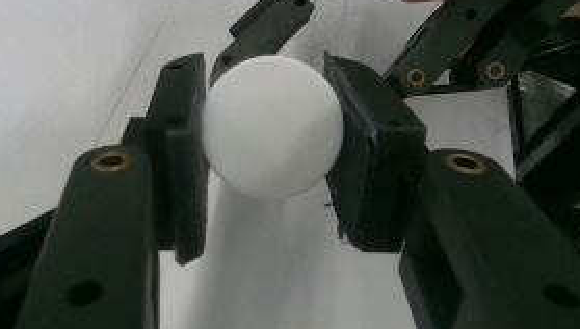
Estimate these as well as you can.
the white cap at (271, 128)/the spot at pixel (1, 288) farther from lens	The white cap at (271, 128)
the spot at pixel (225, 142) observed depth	9 cm
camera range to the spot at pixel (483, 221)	7 cm
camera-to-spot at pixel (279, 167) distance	9 cm
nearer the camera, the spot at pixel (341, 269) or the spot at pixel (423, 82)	The spot at pixel (423, 82)
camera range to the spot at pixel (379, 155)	8 cm
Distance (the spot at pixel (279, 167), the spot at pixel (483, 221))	4 cm
